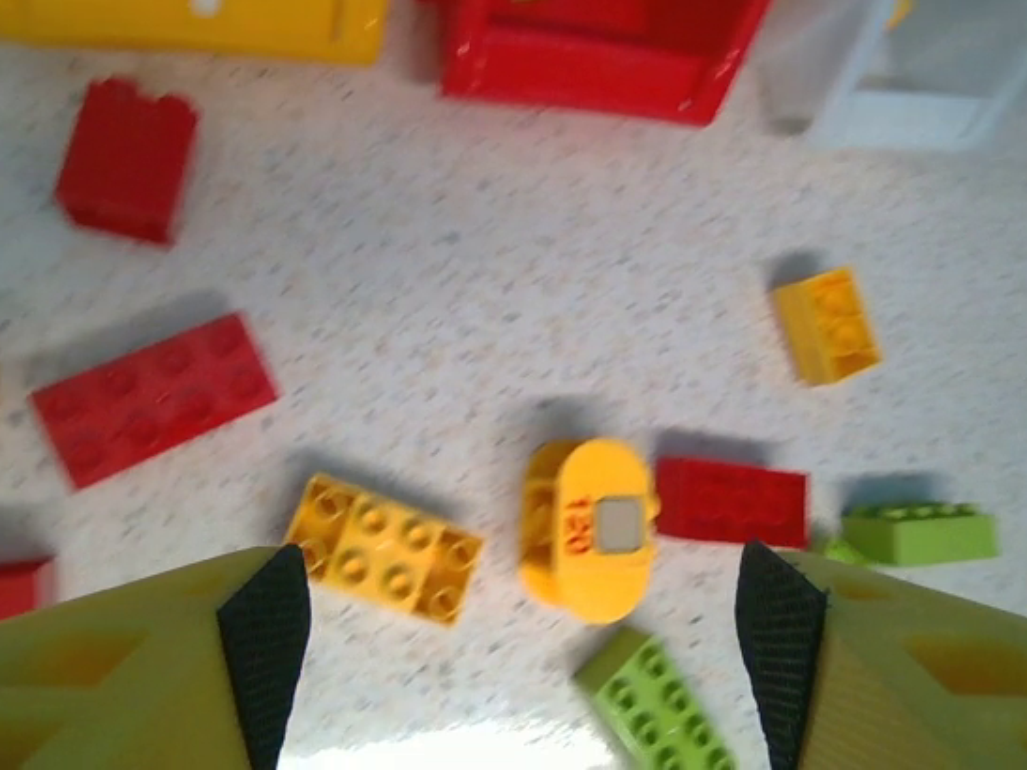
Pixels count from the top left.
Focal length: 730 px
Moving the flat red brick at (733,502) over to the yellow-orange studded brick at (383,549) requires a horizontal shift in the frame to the left.
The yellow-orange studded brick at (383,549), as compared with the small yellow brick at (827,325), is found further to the left in the image.
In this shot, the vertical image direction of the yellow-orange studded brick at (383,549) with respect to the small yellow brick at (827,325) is down.
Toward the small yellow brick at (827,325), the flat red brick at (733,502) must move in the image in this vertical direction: up.
